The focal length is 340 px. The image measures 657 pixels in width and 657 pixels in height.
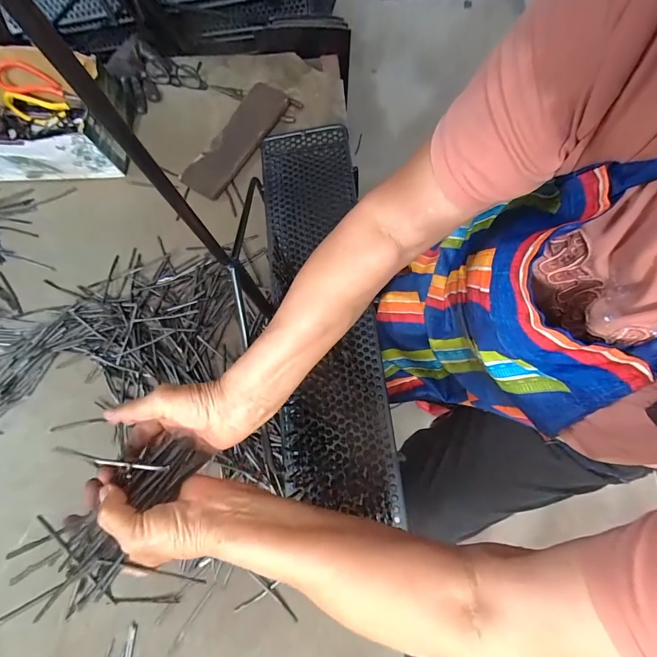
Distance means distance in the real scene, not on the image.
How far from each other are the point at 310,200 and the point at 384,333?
0.244 m

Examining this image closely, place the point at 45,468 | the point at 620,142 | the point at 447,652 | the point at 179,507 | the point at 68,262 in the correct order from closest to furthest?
the point at 620,142
the point at 447,652
the point at 179,507
the point at 45,468
the point at 68,262

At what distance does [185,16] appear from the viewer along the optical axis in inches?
26.69

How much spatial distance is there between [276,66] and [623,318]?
0.792 meters

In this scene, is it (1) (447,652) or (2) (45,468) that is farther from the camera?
(2) (45,468)

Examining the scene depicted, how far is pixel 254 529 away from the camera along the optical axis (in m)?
0.280

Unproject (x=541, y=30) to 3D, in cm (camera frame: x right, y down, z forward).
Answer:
(10.8, -15.2, 17.3)

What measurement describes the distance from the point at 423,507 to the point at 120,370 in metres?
0.501

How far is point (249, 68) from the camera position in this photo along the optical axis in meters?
0.722

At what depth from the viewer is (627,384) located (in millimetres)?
244

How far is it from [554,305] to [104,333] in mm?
624

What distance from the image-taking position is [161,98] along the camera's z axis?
698 millimetres

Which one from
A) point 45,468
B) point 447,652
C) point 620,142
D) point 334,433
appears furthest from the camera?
point 45,468

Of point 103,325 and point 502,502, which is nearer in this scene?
point 502,502

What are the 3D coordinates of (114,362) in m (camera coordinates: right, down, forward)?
(-0.340, 0.054, 0.541)

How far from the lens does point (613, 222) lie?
0.676 feet

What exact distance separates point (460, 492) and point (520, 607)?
0.252 m

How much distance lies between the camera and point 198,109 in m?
0.697

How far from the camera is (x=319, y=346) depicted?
324mm

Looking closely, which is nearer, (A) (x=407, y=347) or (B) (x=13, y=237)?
(A) (x=407, y=347)

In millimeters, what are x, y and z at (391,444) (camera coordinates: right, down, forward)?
(78, 144, 424)

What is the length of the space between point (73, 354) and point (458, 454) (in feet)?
2.028

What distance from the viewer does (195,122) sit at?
2.260 ft
